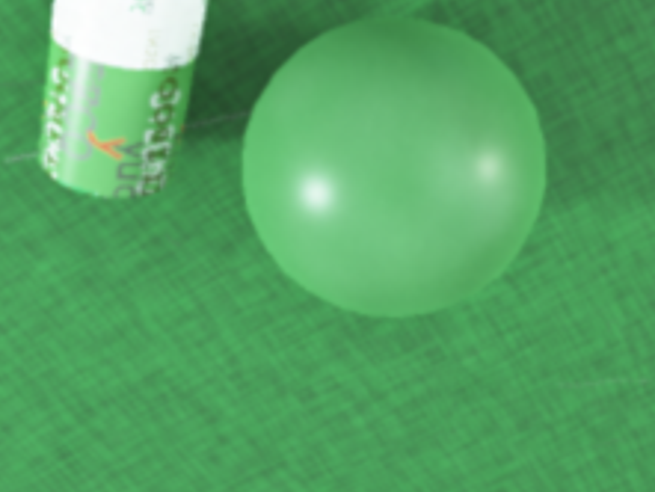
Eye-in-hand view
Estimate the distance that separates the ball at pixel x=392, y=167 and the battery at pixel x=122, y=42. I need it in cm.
6.3 cm.

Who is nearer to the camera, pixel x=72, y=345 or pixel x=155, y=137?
Pixel x=155, y=137.

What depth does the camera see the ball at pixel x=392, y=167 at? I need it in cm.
18.1 cm.

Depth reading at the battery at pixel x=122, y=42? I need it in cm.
19.3 cm.

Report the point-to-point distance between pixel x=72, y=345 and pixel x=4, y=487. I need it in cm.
6.3 cm.

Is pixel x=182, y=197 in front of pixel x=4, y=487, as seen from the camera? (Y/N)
Y.

